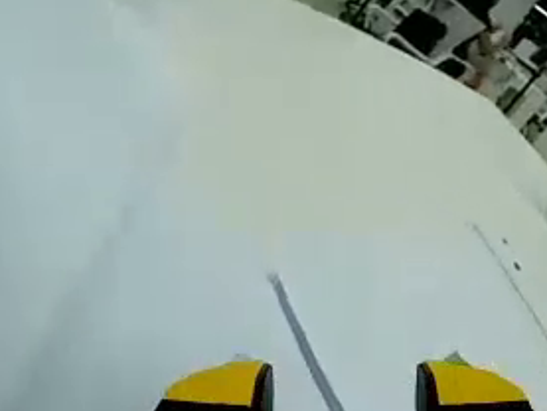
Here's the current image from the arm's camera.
From the lens, the spot at x=352, y=362 is about 19cm away.
Measured from the camera, the spot at x=105, y=166 is 20cm away.
The depth of the spot at x=322, y=378 is 17cm.
The range offset of the spot at x=435, y=230 beyond the spot at x=293, y=398 is 16cm.
The z-distance from the camera to the spot at x=232, y=16 is 43cm.
Looking through the camera, the spot at x=8, y=200 is about 16cm away.
From the spot at x=105, y=166 to the spot at x=232, y=16 it is 30cm.
